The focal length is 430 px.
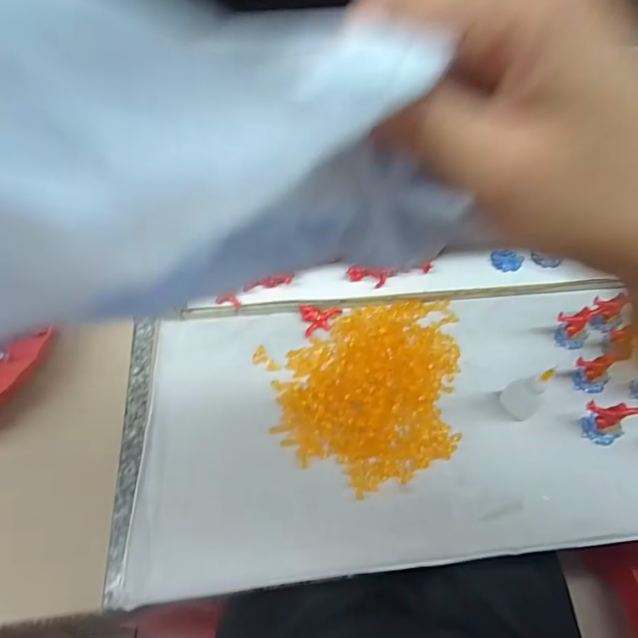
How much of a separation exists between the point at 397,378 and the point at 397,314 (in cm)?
8.3

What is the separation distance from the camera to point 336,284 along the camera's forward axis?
0.509 m

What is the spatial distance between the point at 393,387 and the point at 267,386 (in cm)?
13.3

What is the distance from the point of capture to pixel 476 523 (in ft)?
1.269

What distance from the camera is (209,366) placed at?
1.521 feet

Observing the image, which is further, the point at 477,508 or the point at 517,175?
the point at 477,508

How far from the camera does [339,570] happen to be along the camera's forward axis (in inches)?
14.73

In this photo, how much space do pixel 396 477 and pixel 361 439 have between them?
0.047 m

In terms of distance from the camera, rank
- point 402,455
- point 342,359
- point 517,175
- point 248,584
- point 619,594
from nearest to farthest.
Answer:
1. point 517,175
2. point 248,584
3. point 402,455
4. point 342,359
5. point 619,594

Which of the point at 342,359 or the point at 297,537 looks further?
the point at 342,359

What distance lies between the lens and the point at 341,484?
0.406 meters

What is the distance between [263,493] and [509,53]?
0.396 metres

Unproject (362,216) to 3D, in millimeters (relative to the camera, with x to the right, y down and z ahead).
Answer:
(13, -32, 135)

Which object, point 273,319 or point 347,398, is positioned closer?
point 347,398

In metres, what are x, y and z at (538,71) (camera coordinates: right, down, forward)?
(0.050, -0.056, 0.097)

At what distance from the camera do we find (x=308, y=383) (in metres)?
0.450

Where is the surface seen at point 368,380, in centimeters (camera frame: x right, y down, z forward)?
(5.0, 6.3, 43.7)

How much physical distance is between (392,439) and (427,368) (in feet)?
0.276

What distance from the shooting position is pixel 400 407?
1.448ft

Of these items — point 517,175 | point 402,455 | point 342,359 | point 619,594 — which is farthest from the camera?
point 619,594

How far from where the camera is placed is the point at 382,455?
0.420m

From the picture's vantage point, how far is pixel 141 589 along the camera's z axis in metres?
0.361

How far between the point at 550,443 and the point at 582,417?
0.155ft
